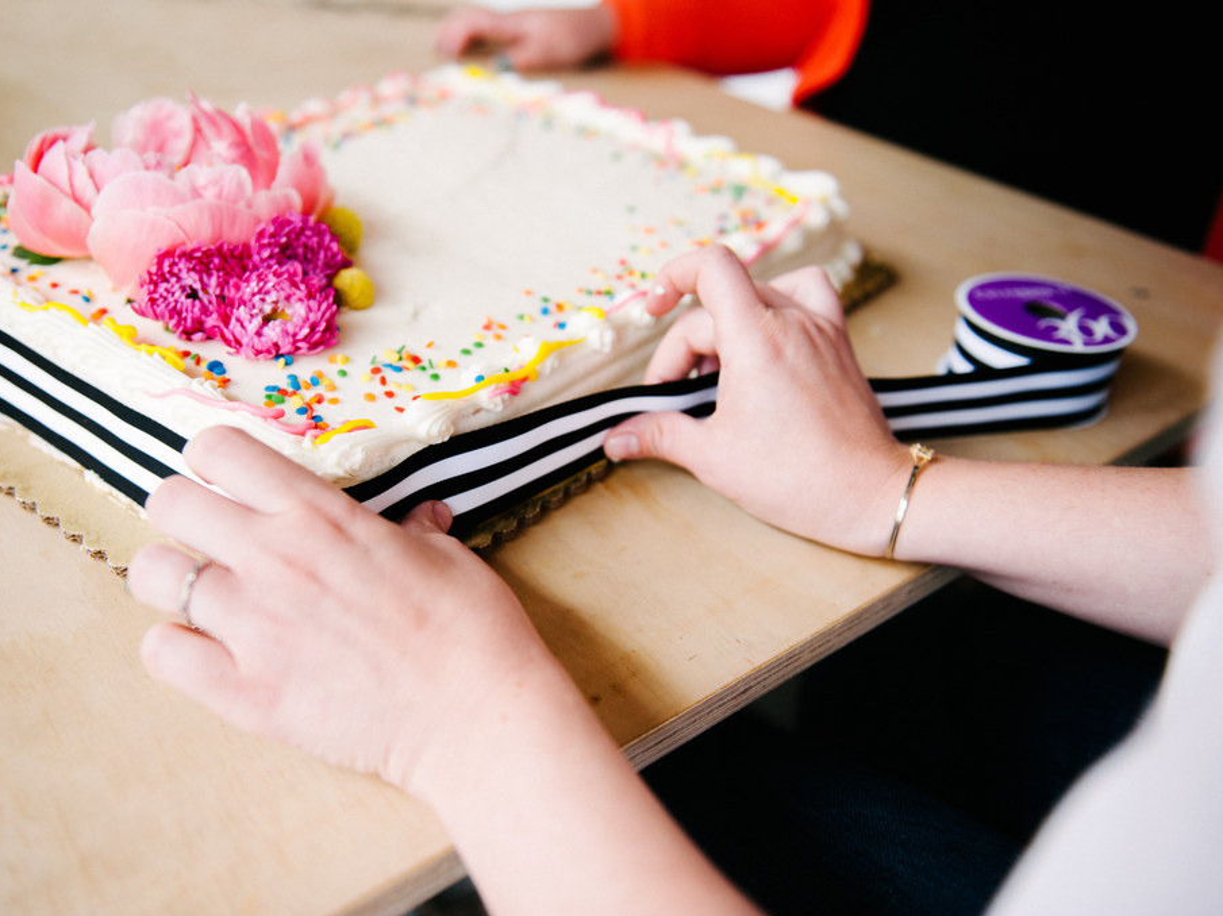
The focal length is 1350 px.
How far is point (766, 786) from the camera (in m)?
0.562
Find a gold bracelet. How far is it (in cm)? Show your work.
Location: (916, 466)
Opposite edges: (887, 558), (923, 445)
Apparent span = √((923 − 887)² + (558 − 445)²) = 119 px
Real span ≈ 4.8 cm
Depth = focal length × real span ÷ apparent span = 1350 × 4.8 ÷ 119 = 54.5 cm
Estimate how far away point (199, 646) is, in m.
0.438
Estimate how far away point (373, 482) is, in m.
0.497
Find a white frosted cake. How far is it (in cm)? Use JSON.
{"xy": [293, 351], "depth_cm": 54.7}
